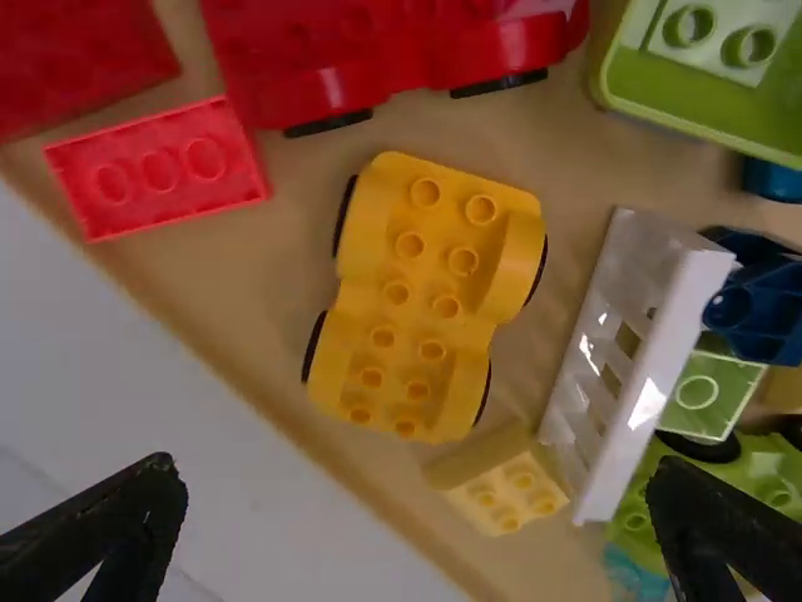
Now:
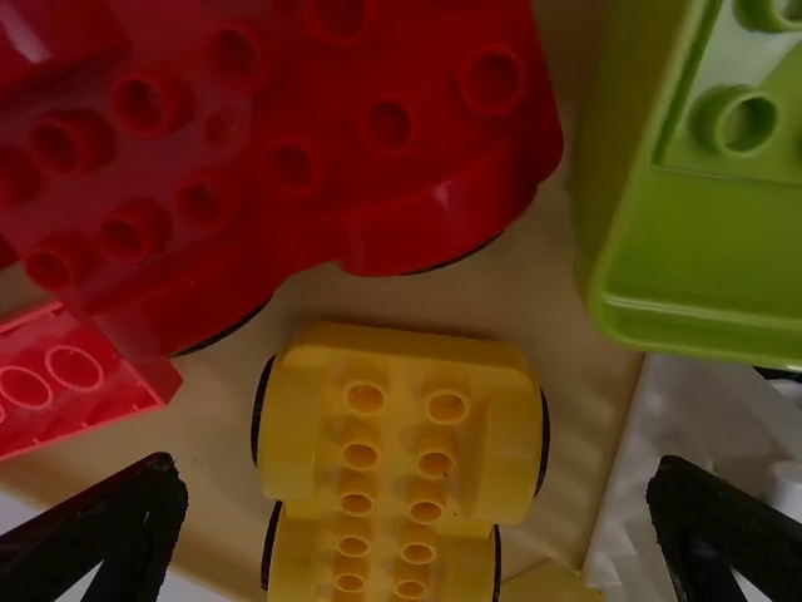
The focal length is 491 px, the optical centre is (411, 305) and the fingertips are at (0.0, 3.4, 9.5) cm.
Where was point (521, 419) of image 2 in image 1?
[530, 236]
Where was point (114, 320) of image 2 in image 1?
[275, 93]
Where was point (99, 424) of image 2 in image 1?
[205, 212]
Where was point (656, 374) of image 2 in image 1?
[617, 234]
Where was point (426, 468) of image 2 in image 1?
[456, 264]
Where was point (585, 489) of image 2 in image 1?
[551, 344]
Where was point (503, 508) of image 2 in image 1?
[505, 303]
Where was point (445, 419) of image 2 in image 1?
[479, 220]
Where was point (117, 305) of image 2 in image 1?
[285, 80]
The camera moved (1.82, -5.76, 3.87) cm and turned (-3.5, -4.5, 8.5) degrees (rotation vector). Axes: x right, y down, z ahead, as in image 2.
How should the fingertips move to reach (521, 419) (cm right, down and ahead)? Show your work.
Match in image 1: (530, 236)
Lens distortion: small
Corrected for the turn = (530, 236) rotated by (3.5, 4.5, -8.5) degrees = (559, 183)
Parallax in y = 183 - 419 = -236 px
Pixels from centre = 183 - 305 = -122 px
Depth = (focal length · move down - pixels from centre · move ahead) / parallax = (491 · (-5.76) - (-122) · 3.87) / (-236) = (-2828.16 - (-472.14)) / (-236) = -2356.02 / (-236) = 10.0 cm
Right of the camera = (x - centre x) · depth / focal length = (521 - 411) · 10.0 / 491 = 2.2 cm
Down from the camera = (y - centre y) · depth / focal length = (419 - 305) · 10.0 / 491 = 2.3 cm
From the fingertips = (right, down, depth) - fingertips = (2.2, 2.3, 10.0) - (0.0, 3.4, 9.5) = (2.2, -1.1, 0.5) cm
Between the fingers? maybe
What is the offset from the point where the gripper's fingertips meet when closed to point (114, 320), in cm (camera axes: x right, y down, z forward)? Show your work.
Match in image 1: (275, 93)
Lens distortion: small
Corrected for the turn = (275, 93) rotated by (3.5, 4.5, -8.5) degrees = (281, 81)
Parallax in y = 81 - 320 = -239 px
Pixels from centre = 81 - 305 = -224 px
Depth = (focal length · move down - pixels from centre · move ahead) / parallax = (491 · (-5.76) - (-224) · 3.87) / (-239) = (-2828.16 - (-866.88)) / (-239) = -1961.28 / (-239) = 8.2 cm
Right of the camera = (x - centre x) · depth / focal length = (114 - 411) · 8.2 / 491 = -5.0 cm
Down from the camera = (y - centre y) · depth / focal length = (320 - 305) · 8.2 / 491 = 0.3 cm
From the fingertips = (right, down, depth) - fingertips = (-5.0, 0.3, 8.2) - (0.0, 3.4, 9.5) = (-5.0, -3.1, -1.3) cm
Between the fingers? no
